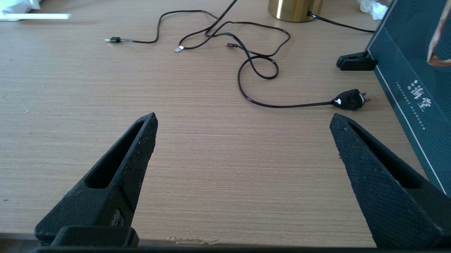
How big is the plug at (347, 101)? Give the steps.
Real size: about 4.7 cm
Endpoints: (333, 105), (364, 97)
Size in pixels = sqrt((364 - 333)^2 + (105 - 97)^2) = 32 px
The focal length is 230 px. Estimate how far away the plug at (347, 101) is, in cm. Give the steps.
Distance from the camera = focal length * real size / size in pixels = 230 * 4.7 / 32 = 33.8 cm
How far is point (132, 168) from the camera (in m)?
0.09
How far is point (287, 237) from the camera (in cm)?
24.3
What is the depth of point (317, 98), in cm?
36.1
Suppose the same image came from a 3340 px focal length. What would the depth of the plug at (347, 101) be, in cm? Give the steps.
Distance from the camera = focal length * real size / size in pixels = 3340 * 4.7 / 32 = 490.6 cm
